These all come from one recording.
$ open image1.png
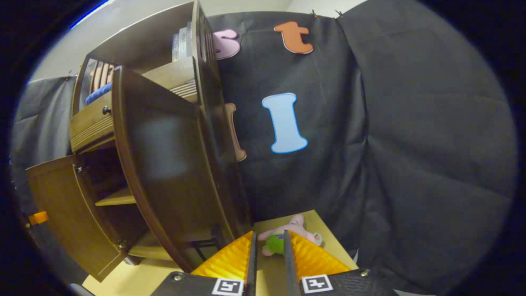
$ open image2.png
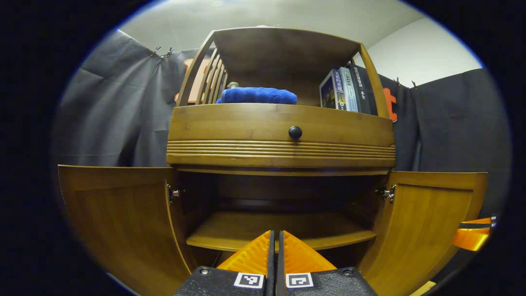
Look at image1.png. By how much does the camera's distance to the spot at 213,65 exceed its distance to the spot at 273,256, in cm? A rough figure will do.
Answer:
9
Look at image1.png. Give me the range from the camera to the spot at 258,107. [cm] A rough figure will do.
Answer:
73
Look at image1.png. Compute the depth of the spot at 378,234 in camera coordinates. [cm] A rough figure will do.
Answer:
71
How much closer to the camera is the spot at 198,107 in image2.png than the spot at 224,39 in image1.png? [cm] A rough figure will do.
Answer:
41
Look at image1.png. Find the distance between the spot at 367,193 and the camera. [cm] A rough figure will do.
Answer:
81
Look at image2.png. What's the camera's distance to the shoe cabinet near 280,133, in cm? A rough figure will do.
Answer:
27
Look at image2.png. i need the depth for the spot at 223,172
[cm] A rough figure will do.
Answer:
28
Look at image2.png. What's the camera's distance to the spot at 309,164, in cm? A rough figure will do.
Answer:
26
